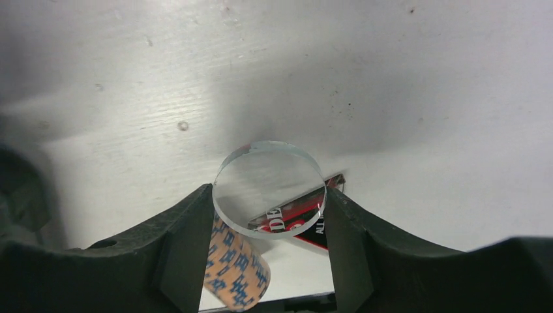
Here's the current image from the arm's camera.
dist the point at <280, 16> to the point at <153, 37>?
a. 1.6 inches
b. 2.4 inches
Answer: b
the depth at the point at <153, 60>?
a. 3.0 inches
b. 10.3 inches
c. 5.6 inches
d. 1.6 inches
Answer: c
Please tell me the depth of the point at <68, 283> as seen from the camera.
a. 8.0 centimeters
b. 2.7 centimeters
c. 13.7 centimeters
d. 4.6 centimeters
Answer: d
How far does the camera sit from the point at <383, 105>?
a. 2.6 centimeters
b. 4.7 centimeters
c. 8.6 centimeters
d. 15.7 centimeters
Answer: d
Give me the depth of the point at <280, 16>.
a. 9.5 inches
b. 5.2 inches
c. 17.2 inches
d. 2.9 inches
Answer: b
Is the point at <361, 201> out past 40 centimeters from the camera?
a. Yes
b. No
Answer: b
